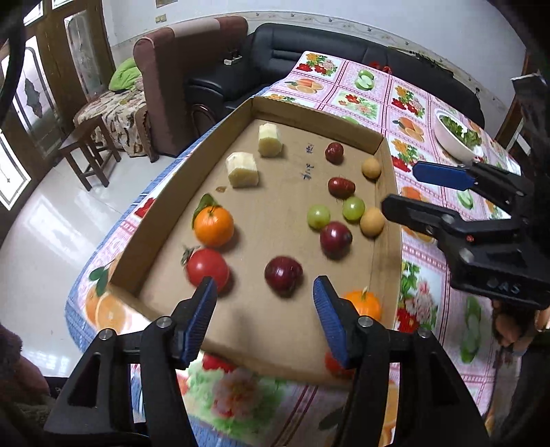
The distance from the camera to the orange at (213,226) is 16.2 centimeters.
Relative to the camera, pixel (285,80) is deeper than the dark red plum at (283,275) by 24.6 centimeters.
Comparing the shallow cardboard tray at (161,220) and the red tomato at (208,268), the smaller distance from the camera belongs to the red tomato.
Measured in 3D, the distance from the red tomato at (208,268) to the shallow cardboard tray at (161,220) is 7.0 centimeters.
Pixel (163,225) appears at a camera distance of 17.8 centimeters.
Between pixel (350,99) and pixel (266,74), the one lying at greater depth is pixel (266,74).
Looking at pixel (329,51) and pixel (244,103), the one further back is pixel (329,51).
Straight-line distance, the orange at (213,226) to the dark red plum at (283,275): 6.5 centimeters.
